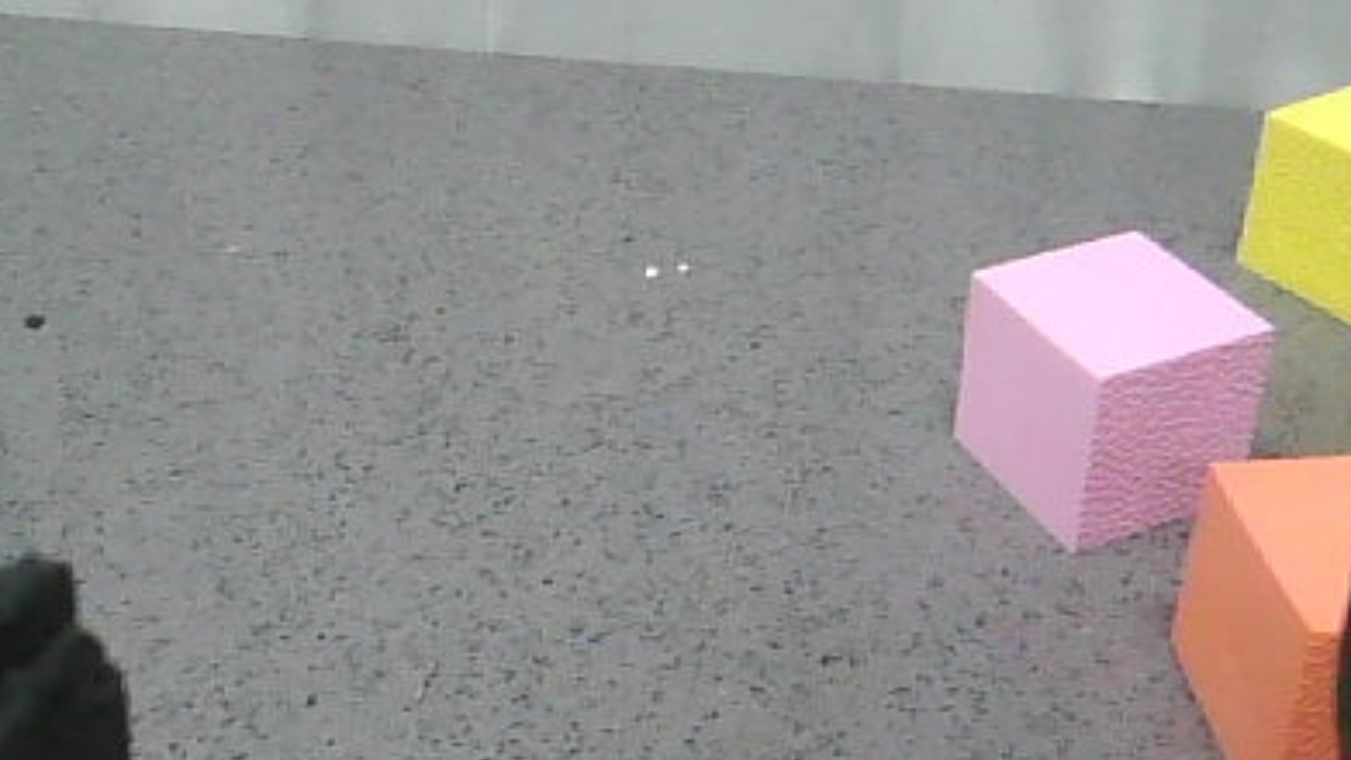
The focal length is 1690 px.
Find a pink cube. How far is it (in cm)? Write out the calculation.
Position in the image: (1110, 364)
Endpoints: (1003, 478), (1195, 275)
Size in the image = sqrt((1195 - 1003)^2 + (478 - 275)^2) = 279 px
Physical size ≈ 8.0 cm
Distance from the camera = focal length * physical size / size in the image = 1690 * 8.0 / 279 = 48.5 cm
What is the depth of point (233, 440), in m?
0.507
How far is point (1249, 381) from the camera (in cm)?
46.9
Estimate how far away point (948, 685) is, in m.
0.427
